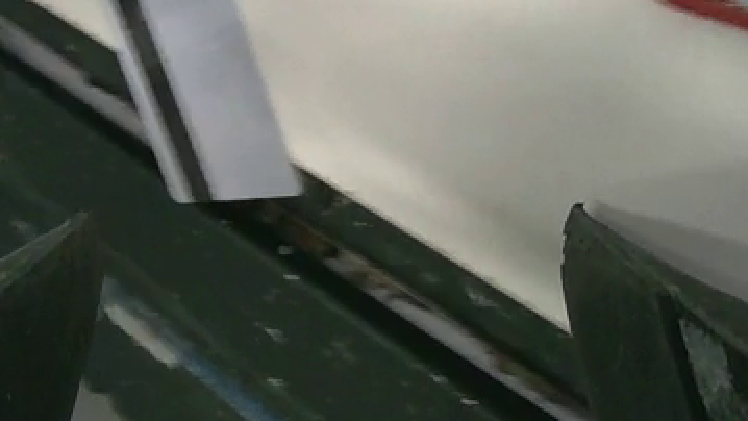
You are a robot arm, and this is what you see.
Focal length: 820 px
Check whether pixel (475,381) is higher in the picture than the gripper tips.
no
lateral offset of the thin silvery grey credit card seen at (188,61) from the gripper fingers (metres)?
0.038 metres to the left
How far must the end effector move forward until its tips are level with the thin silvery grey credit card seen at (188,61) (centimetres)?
6.8 centimetres
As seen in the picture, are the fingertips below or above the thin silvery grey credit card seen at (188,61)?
below
